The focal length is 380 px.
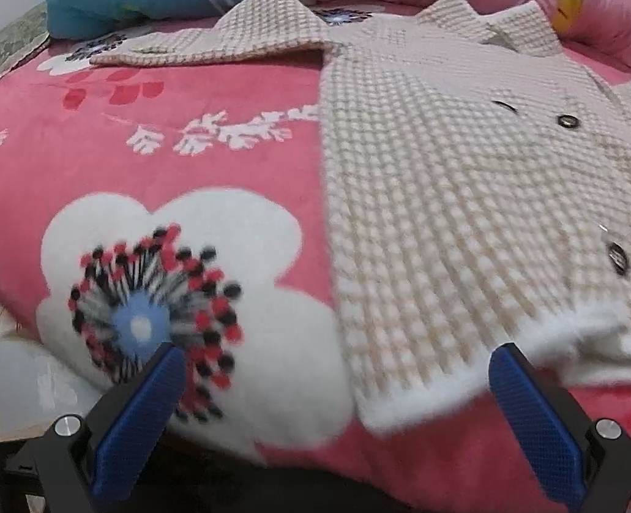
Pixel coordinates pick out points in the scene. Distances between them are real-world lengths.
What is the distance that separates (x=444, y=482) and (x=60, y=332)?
280 mm

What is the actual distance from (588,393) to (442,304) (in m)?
0.116

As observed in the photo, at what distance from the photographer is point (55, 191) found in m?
0.274

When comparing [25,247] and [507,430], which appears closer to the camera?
[507,430]

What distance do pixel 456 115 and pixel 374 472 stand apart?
272 mm

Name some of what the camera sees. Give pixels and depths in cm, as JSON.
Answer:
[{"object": "beige-and-white checked knit coat", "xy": [460, 200], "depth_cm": 22.8}, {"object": "pink blanket", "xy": [89, 151], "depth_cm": 31.0}]

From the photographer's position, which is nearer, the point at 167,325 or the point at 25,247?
the point at 167,325

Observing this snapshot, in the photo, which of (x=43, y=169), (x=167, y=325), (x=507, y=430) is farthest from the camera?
(x=43, y=169)

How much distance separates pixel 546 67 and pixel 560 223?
1.328 feet

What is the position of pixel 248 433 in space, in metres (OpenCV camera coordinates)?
(-0.042, 0.108, 0.210)

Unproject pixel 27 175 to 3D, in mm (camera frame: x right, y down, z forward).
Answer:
(-294, -78, 294)

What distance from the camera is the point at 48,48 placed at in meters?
0.585

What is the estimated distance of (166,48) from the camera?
0.460 metres

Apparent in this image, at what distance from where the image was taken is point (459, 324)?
185 millimetres

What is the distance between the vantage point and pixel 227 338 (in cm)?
20.8

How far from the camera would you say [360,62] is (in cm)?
38.3

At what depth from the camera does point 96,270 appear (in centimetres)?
22.8

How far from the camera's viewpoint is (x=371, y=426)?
175 millimetres
